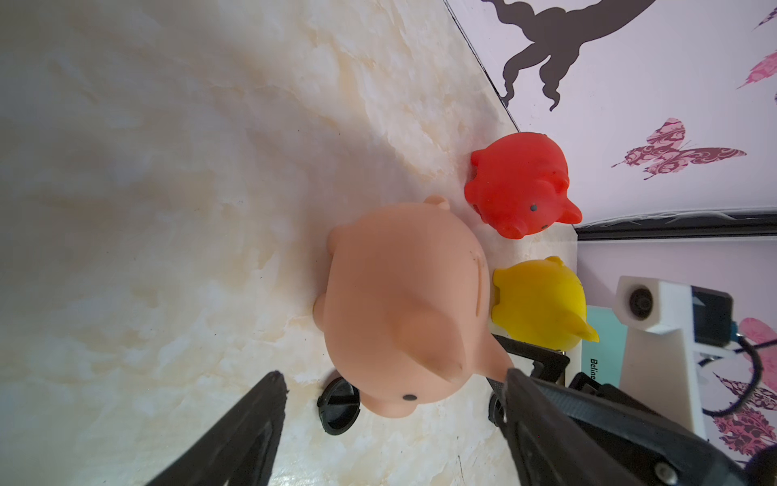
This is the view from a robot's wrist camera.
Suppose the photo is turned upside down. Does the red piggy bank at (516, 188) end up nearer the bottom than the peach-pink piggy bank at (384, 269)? yes
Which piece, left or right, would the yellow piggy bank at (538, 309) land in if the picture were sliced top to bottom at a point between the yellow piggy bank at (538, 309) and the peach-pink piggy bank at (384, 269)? right
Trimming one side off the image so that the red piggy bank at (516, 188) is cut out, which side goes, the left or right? right
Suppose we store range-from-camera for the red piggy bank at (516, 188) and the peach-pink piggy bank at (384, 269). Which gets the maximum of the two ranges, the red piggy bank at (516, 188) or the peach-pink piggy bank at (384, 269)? the red piggy bank
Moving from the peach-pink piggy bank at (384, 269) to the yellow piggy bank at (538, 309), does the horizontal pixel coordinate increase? yes
